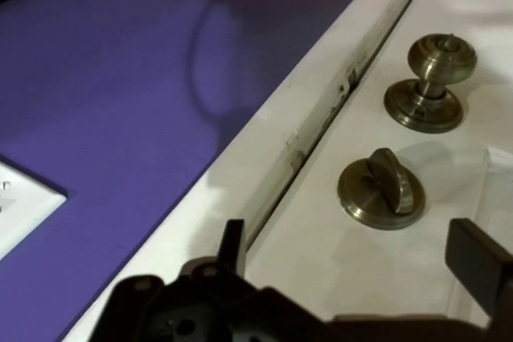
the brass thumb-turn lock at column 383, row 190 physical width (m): 0.061
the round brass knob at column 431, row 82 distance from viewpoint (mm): 297
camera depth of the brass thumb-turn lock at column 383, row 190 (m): 0.262
